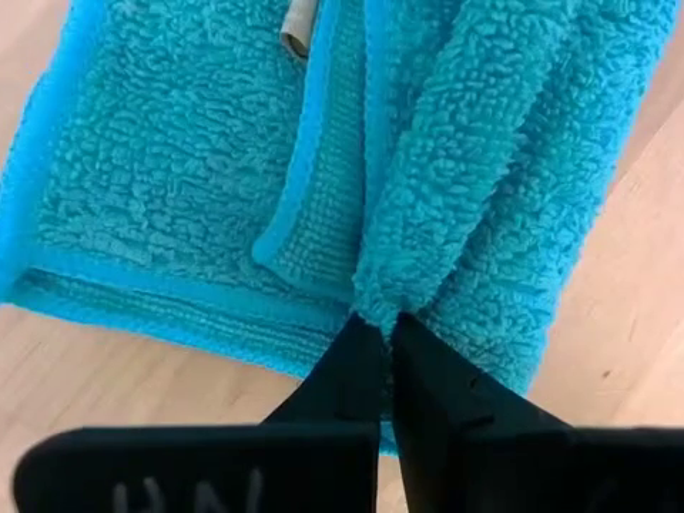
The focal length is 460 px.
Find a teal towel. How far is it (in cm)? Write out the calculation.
Position in the image: (250, 193)
Edge pixels: (12, 152), (602, 196)
Size in pixels = √((602 − 12)² + (196 − 152)²) = 592 px
Physical size ≈ 10.9 cm
Distance from the camera = focal length × physical size / size in pixels = 460 × 10.9 / 592 = 8.5 cm
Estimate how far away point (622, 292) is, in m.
0.114
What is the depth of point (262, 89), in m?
0.088
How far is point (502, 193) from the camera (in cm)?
9.1
